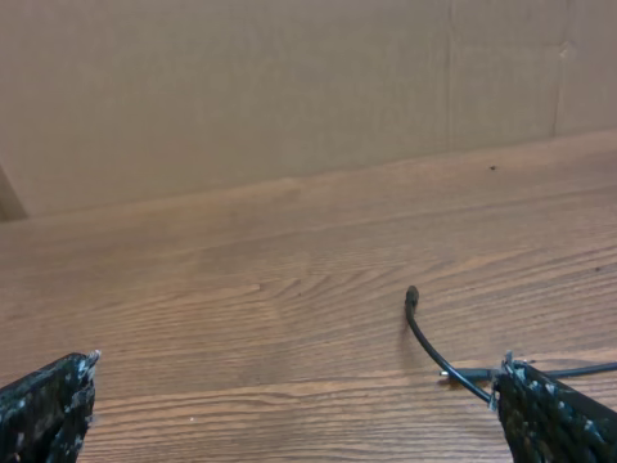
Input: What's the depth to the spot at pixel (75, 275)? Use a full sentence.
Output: In this image, the depth of the spot at pixel (75, 275) is roughly 481 mm.
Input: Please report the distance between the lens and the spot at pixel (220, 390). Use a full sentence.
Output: The spot at pixel (220, 390) lies at roughly 304 mm from the camera.
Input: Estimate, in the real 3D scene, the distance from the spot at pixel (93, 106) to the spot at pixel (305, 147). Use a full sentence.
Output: The spot at pixel (93, 106) and the spot at pixel (305, 147) are 303 mm apart.
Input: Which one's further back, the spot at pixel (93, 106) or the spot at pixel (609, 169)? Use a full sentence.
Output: From the camera's viewpoint, the farther of the spot at pixel (93, 106) and the spot at pixel (609, 169) is the spot at pixel (93, 106).
